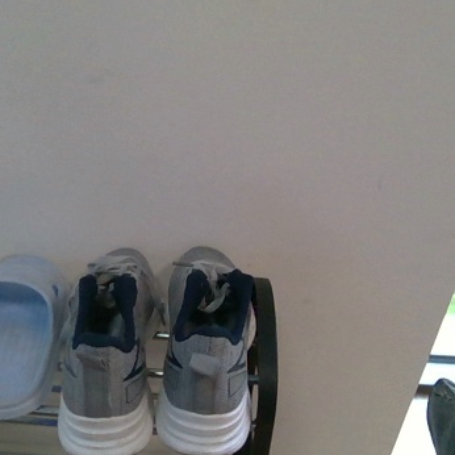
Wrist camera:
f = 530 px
- Forward gap along the approach axis between gripper tips and the shoe located at (204, 399)?
[A] 477 mm
[B] 337 mm
[C] 676 mm
[D] 238 mm
- [D]
- tell me up or down in the wrist image to point at the shoe located at (204, 399)
[A] down
[B] up
- [A]
